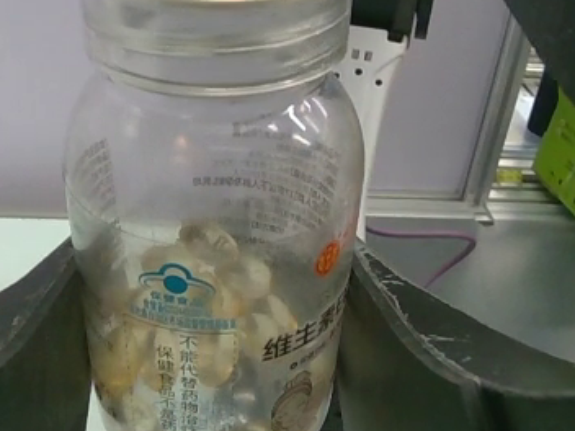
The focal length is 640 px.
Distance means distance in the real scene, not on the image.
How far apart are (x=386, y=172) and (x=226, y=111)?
0.797 m

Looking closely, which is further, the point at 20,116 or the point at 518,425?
the point at 20,116

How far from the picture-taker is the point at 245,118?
0.090 m

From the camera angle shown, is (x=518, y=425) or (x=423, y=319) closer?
(x=518, y=425)

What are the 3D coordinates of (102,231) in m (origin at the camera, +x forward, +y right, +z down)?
(0.101, -0.030, 0.002)

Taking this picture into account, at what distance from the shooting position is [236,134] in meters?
0.091

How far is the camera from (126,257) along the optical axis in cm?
10.0

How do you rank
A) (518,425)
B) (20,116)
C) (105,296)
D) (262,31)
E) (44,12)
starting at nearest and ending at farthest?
(518,425) → (262,31) → (105,296) → (44,12) → (20,116)

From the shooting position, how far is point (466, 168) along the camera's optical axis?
2.882ft

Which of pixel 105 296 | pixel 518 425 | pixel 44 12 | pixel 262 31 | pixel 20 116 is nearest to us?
pixel 518 425

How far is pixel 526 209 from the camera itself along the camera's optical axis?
885mm

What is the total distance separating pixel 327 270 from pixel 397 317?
17mm

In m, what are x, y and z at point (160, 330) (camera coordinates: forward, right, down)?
(0.105, -0.021, 0.019)

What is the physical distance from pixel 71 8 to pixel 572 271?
0.662 m

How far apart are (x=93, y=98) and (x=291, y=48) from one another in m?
0.032

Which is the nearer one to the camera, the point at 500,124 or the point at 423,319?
the point at 423,319

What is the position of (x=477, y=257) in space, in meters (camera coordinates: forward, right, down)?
(0.796, 0.225, 0.048)

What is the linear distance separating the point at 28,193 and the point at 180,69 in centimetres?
83.9

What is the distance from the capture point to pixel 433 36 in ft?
2.498

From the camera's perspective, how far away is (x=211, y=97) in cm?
8.7

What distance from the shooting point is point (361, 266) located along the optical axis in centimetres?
12.0

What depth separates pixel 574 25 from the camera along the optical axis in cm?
12.1

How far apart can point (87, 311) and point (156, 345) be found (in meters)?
0.019
